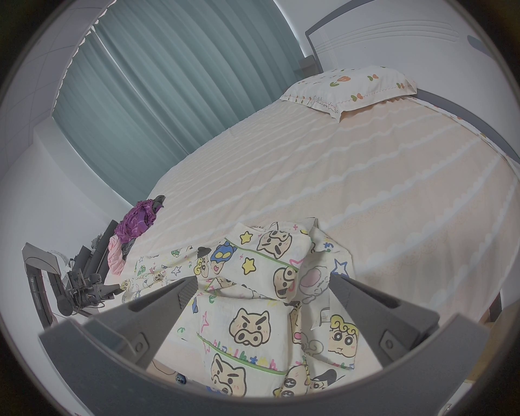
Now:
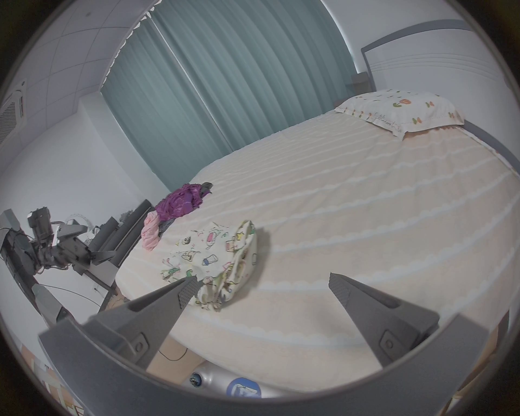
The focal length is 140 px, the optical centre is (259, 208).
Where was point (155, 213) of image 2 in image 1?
[116, 237]
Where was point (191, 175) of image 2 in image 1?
[151, 186]
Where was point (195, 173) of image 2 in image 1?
[153, 185]
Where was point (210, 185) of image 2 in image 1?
[162, 198]
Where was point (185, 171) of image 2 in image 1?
[147, 182]
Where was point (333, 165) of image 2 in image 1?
[263, 163]
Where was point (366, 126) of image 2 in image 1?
[306, 111]
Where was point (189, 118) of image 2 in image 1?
[140, 129]
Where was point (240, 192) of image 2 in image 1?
[184, 204]
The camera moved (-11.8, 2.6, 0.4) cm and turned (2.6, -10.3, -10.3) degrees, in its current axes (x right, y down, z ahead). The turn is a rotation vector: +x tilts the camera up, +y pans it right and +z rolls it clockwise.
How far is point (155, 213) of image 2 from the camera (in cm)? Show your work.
Match in image 1: (116, 237)
Lens distortion: too large to triangulate
Depth: about 69.6 cm
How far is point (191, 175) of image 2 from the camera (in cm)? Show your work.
Match in image 1: (151, 186)
Lens distortion: too large to triangulate
Depth: about 206.7 cm
